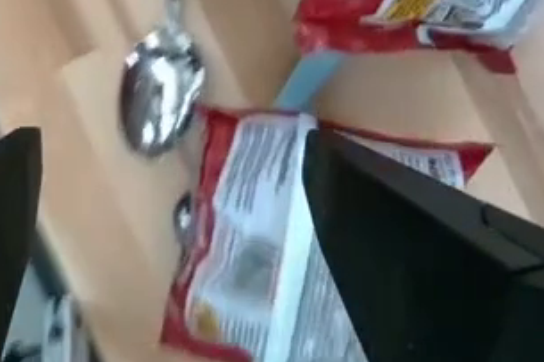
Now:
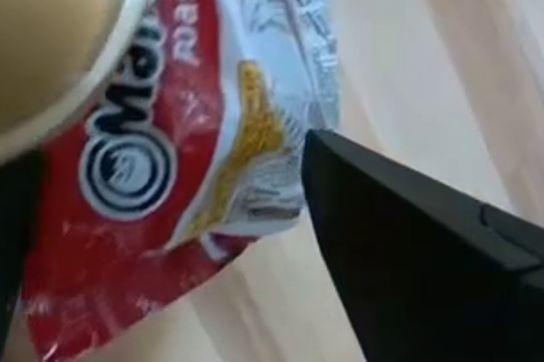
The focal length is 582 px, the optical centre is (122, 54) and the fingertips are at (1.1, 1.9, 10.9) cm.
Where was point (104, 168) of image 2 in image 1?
out of view
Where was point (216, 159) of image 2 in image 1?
out of view
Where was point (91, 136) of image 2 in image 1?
out of view
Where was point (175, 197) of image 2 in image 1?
out of view
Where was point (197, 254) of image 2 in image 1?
[410, 34]
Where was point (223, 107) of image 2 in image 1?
out of view
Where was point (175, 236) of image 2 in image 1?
[382, 8]
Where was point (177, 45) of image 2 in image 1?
out of view
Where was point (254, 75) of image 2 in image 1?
out of view
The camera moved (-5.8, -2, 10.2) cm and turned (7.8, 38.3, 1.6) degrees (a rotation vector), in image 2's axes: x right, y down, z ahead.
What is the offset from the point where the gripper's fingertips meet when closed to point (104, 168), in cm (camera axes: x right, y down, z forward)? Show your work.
In image 1: out of view, so can't triangulate
Estimated depth ≈ 9.5 cm
Right of the camera = (x - centre x) · depth / focal length = (104 - 122) · 9.5 / 582 = -0.3 cm
Down from the camera = (y - centre y) · depth / focal length = (168 - 54) · 9.5 / 582 = 1.9 cm
Offset = (right, down, depth) - fingertips = (-0.3, 1.9, 9.5) - (1.1, 1.9, 10.9) = (-1.4, 0.0, -1.4) cm
Between the fingers? yes
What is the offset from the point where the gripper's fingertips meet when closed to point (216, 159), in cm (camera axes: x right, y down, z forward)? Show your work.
In image 1: out of view, so can't triangulate
Estimated depth ≈ 9.7 cm
Right of the camera = (x - centre x) · depth / focal length = (216 - 122) · 9.7 / 582 = 1.6 cm
Down from the camera = (y - centre y) · depth / focal length = (159 - 54) · 9.7 / 582 = 1.7 cm
Offset = (right, down, depth) - fingertips = (1.6, 1.7, 9.7) - (1.1, 1.9, 10.9) = (0.5, -0.2, -1.2) cm
Between the fingers? yes
